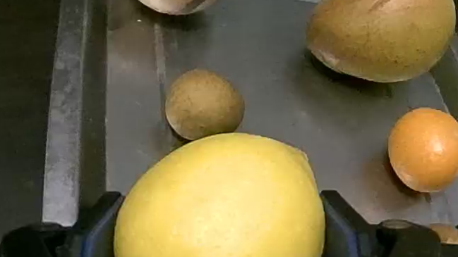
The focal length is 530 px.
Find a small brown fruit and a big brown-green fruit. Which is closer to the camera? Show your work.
Small brown fruit: at (203, 104), depth ≈ 18.3 cm
Big brown-green fruit: at (382, 25), depth ≈ 21.2 cm
Compare the depths: 18.3 < 21.2
Answer: small brown fruit
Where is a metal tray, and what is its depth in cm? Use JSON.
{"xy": [82, 25], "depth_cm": 20.1}
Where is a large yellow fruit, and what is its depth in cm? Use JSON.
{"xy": [219, 236], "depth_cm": 11.1}
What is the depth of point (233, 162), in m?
0.123
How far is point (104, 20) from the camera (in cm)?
22.4
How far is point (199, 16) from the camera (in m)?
0.245
